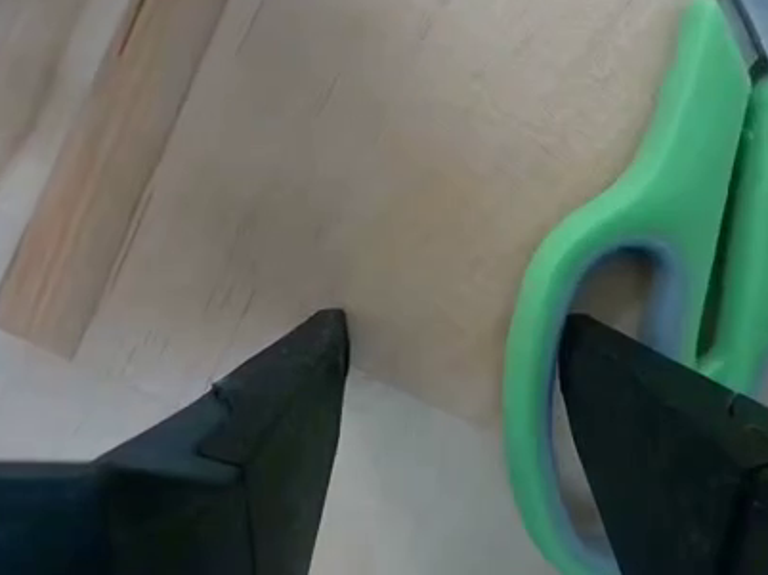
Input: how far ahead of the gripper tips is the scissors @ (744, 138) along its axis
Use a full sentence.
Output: The approach depth from the fingertips to the scissors @ (744, 138) is about 9 mm.
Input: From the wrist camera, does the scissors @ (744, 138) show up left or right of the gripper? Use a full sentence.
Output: To reach the scissors @ (744, 138), the hand has to go right.
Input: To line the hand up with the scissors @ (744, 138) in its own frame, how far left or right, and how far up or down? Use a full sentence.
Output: The sideways and vertical offset from the gripper's axis to the scissors @ (744, 138) is 48 mm right and 35 mm up.
